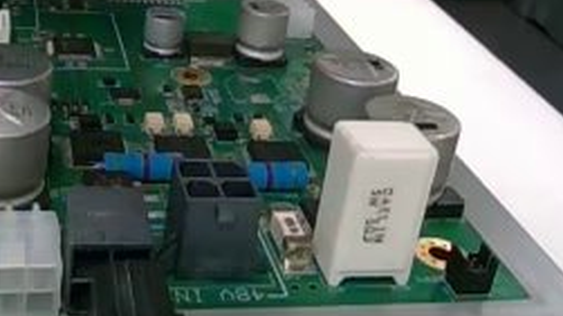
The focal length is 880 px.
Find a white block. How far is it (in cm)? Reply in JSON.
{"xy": [373, 202], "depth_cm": 13.0}
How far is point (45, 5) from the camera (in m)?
0.23
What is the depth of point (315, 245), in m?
0.14
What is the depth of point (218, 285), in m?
0.13
